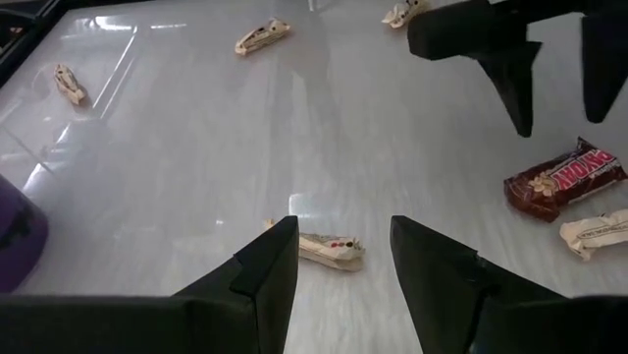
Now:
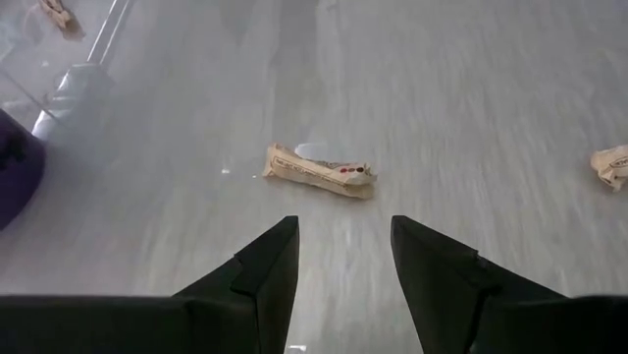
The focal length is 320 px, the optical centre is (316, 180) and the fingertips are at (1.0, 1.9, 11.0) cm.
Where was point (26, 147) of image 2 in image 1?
[32, 221]
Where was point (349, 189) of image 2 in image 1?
[340, 263]
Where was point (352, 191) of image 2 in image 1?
[342, 265]
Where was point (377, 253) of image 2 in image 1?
[367, 323]
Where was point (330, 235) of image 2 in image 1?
[322, 308]
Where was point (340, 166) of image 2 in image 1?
[330, 240]
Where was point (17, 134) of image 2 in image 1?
[24, 210]
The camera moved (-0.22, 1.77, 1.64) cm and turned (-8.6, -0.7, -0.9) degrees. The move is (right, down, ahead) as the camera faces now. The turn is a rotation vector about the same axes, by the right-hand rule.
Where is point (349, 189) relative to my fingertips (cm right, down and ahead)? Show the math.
Match in image 1: (340, 263)
Lens distortion: small
With the camera's turn undone = (340, 263) rotated by (8.6, 0.7, 0.9) degrees = (342, 214)
Parallax in y = 214 - 189 = 25 px
Pixels from centre = 214 - 180 = 34 px
Depth = (focal length * move down - pixels from centre * move ahead) / parallax = (320 * 1.77 - 34 * 1.64) / 25 = (566.4 - 55.76) / 25 = 510.64 / 25 = 20.4 cm
Right of the camera = (x - centre x) * depth / focal length = (349 - 316) * 20.4 / 320 = 2.1 cm
Down from the camera = (y - centre y) * depth / focal length = (189 - 180) * 20.4 / 320 = 0.6 cm
From the fingertips = (right, down, depth) - fingertips = (2.1, 0.6, 20.4) - (1.0, 1.9, 11.0) = (1.1, -1.3, 9.4) cm
Would the fingertips close on that exact spot? no
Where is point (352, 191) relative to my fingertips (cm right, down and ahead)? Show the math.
Match in image 1: (342, 265)
Lens distortion: small
With the camera's turn undone = (342, 265) rotated by (8.6, 0.7, 0.9) degrees = (344, 216)
Parallax in y = 216 - 191 = 25 px
Pixels from centre = 216 - 180 = 36 px
Depth = (focal length * move down - pixels from centre * move ahead) / parallax = (320 * 1.77 - 36 * 1.64) / 25 = (566.4 - 59.04) / 25 = 507.36 / 25 = 20.3 cm
Right of the camera = (x - centre x) * depth / focal length = (352 - 316) * 20.3 / 320 = 2.3 cm
Down from the camera = (y - centre y) * depth / focal length = (191 - 180) * 20.3 / 320 = 0.7 cm
From the fingertips = (right, down, depth) - fingertips = (2.3, 0.7, 20.3) - (1.0, 1.9, 11.0) = (1.3, -1.2, 9.3) cm
Would the fingertips close on that exact spot? no
